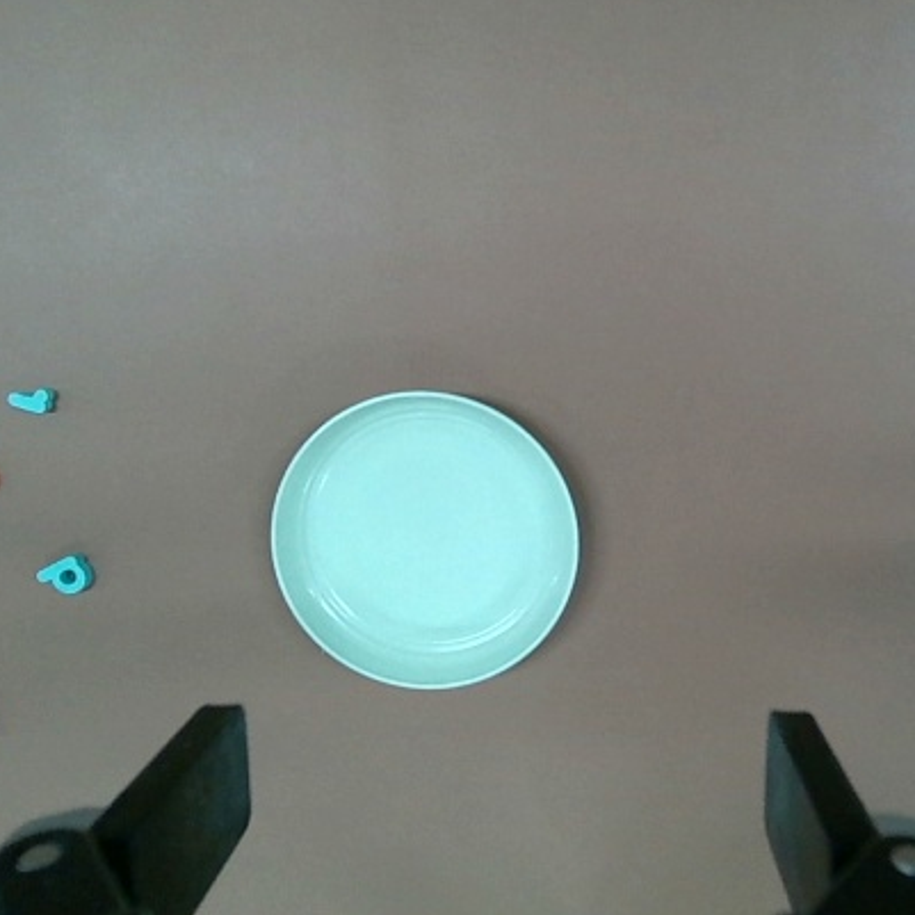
1. What's the green plate near (427, 537)'s width? Use a full sentence.
The span of the green plate near (427, 537) from edge to edge is 198 millimetres.
2. the depth at the green plate near (427, 537)? Use a full sentence.
The scene depth at the green plate near (427, 537) is 586 millimetres.
